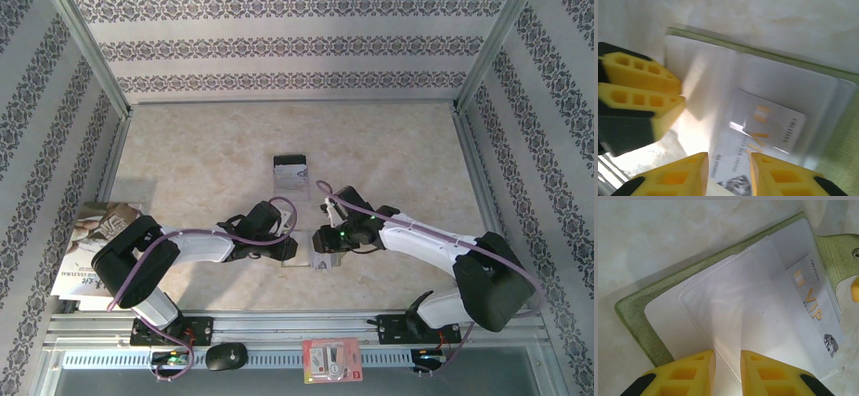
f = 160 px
From the hand's current position, the olive-green card holder at [630, 314] is to the left.
In this image, the depth of the olive-green card holder at [630, 314] is roughly 0.079 meters.
Seen from the hand camera, aiming at the olive-green card holder at [630, 314] calls for a shift up.
